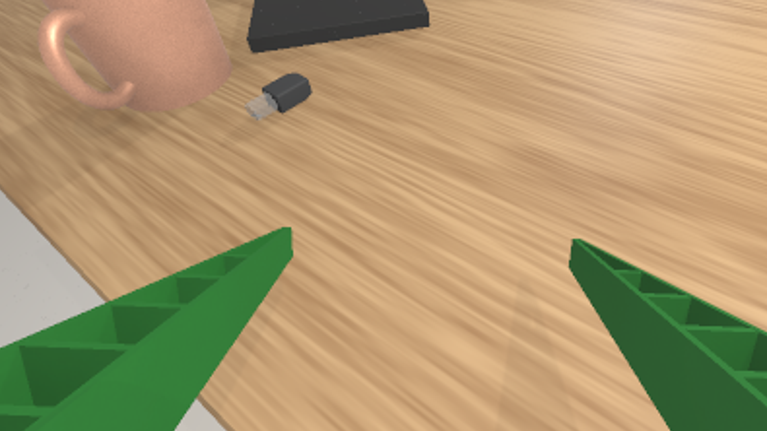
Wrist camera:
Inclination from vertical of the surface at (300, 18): 90°
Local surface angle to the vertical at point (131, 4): 1°
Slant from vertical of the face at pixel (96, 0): 0°
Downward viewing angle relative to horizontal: 50°
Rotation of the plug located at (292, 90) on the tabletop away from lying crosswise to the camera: 45°
